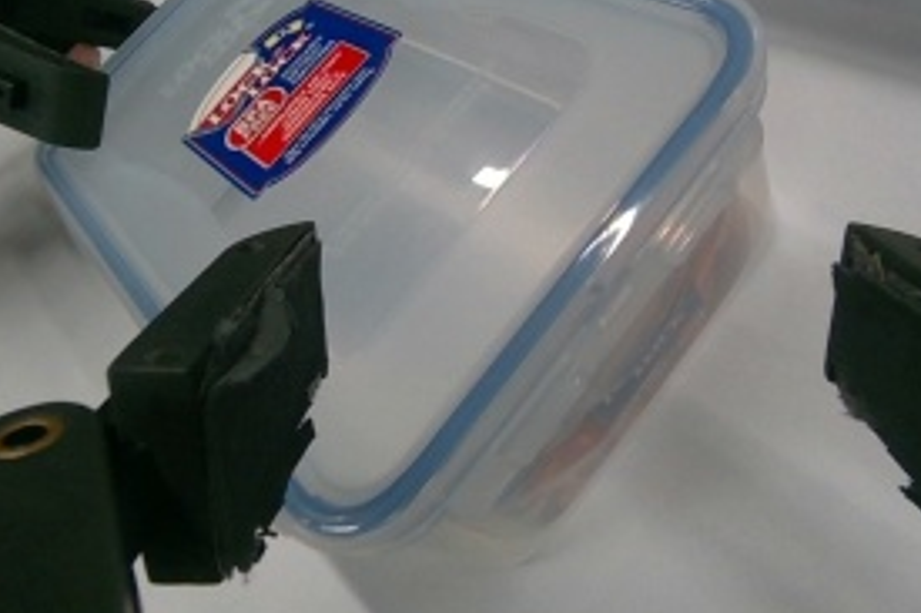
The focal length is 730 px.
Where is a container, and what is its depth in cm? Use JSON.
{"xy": [450, 88], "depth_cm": 15.0}
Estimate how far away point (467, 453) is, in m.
0.112
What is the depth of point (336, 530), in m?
0.113
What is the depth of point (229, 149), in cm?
17.1
